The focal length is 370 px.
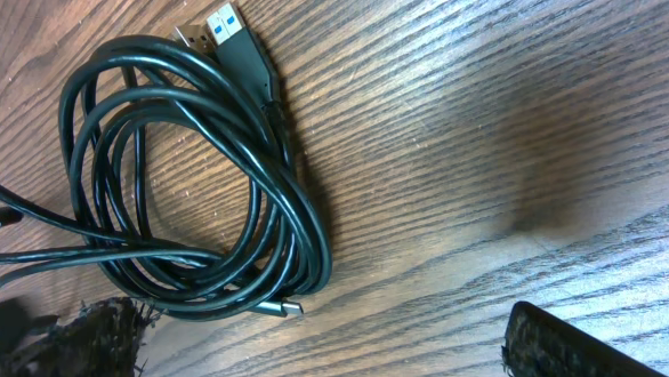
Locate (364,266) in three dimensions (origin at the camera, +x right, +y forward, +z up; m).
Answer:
(0.012, 0.147, -0.031)

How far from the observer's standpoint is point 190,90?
0.398 ft

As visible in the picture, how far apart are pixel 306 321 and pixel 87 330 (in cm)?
10.9

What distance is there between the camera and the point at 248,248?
148 millimetres

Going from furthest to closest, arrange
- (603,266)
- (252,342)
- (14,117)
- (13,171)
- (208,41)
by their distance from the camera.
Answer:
(13,171), (14,117), (252,342), (208,41), (603,266)

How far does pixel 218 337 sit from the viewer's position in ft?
0.660

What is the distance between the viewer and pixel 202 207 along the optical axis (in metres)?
0.176

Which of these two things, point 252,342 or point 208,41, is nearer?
point 208,41

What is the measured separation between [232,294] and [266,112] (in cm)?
7.4

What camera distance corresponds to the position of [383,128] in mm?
127

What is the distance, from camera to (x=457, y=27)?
10.8 centimetres

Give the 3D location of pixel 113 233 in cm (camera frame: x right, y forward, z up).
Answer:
(-10.5, 17.4, -2.1)

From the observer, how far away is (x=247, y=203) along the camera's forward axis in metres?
0.163

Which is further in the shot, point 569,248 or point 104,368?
point 569,248

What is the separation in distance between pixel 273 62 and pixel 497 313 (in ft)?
0.396

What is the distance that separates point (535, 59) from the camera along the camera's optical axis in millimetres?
103

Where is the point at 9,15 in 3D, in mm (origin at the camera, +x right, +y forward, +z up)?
(-174, 193, 93)

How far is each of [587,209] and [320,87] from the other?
93 millimetres

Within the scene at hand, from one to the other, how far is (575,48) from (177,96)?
119 mm

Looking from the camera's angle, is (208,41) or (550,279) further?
(208,41)

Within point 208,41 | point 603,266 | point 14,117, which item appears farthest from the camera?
point 14,117

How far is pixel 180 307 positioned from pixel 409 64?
0.137m

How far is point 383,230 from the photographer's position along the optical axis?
139 mm
